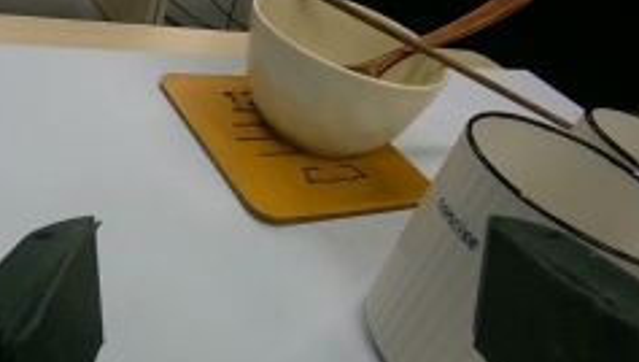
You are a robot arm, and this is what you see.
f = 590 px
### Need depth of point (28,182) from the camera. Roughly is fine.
0.24 metres.

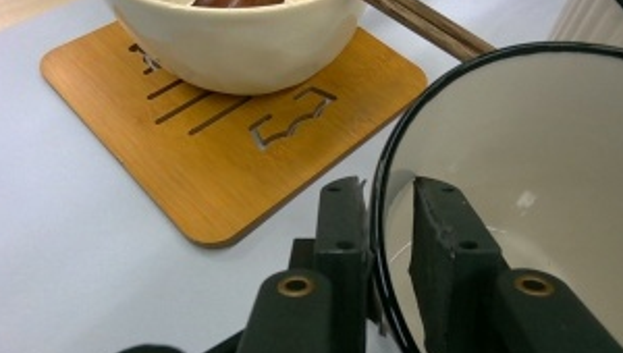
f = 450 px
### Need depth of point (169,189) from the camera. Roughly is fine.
0.18 metres.

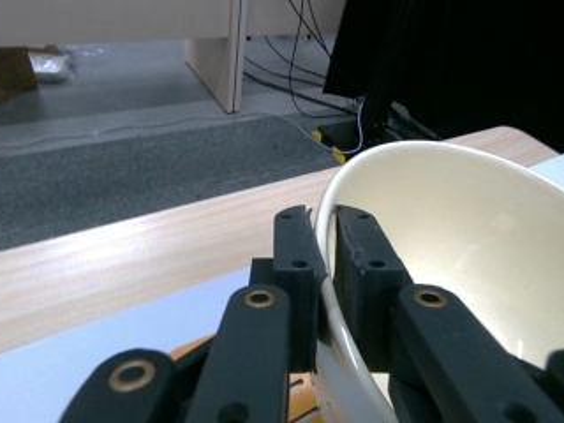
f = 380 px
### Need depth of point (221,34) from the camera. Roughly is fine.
1.41 metres.

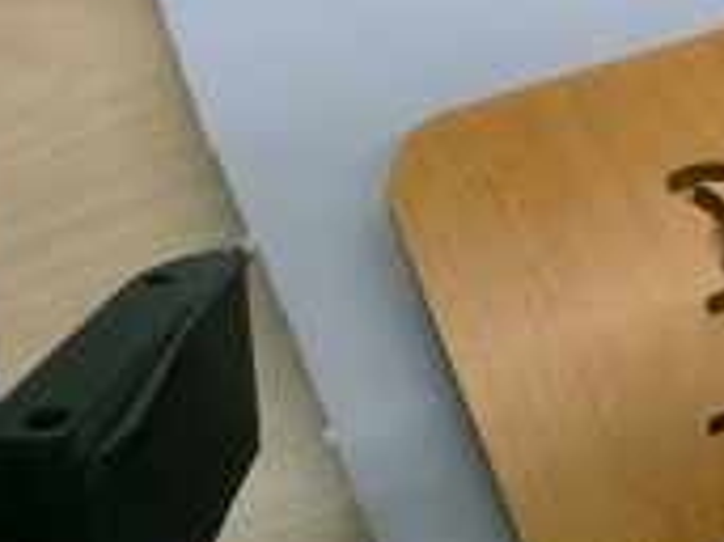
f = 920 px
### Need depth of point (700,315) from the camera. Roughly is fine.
0.12 metres.

